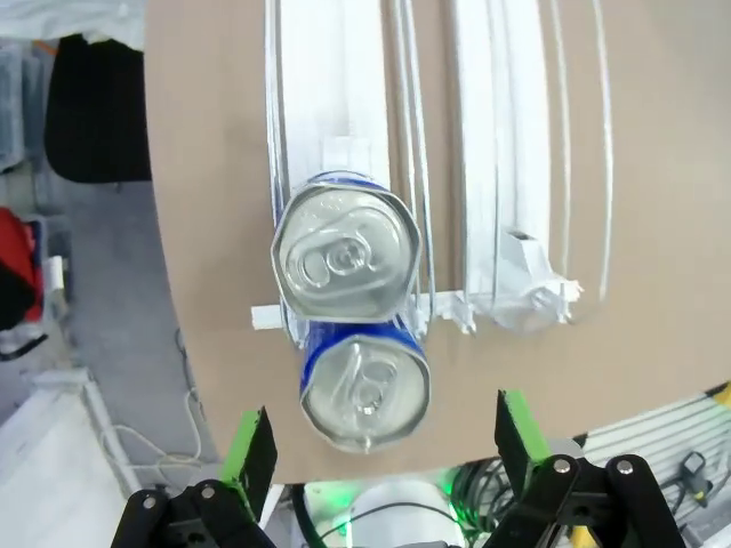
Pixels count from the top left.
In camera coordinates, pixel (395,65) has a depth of 25 centimeters.
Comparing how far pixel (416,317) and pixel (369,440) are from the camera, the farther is pixel (416,317).
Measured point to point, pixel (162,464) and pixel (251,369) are 141 centimeters apart.
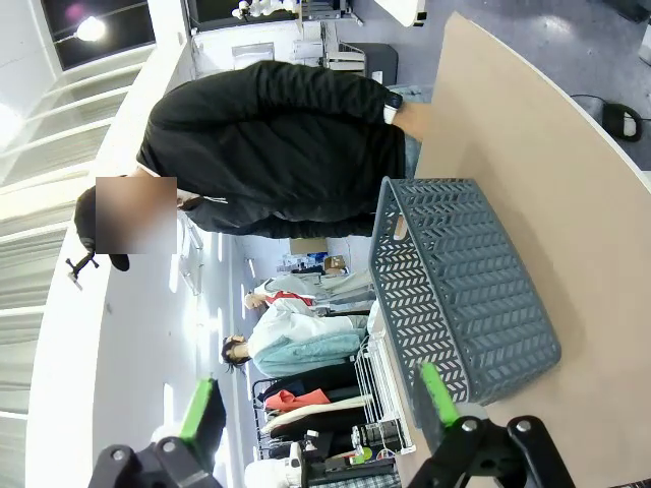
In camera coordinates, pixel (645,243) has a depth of 22 centimeters.
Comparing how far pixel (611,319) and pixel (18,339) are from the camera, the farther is pixel (18,339).
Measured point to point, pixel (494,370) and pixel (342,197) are 59 centimeters apart.
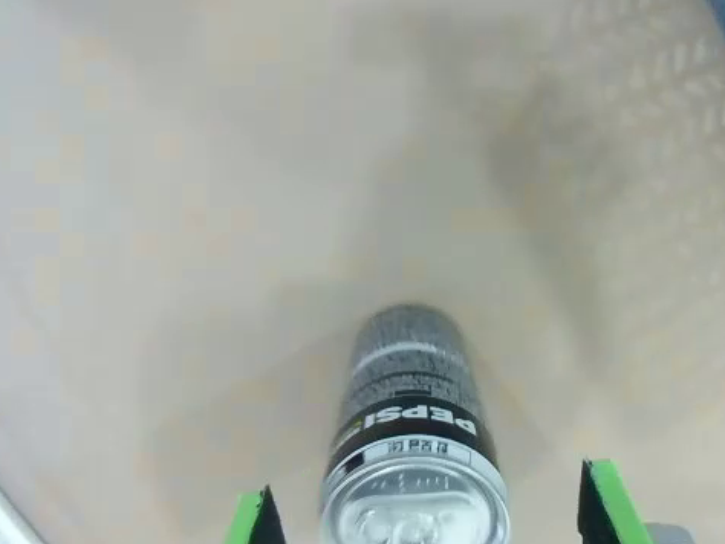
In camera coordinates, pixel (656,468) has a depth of 28 centimeters.
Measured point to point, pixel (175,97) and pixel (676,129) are 24 centimeters apart.
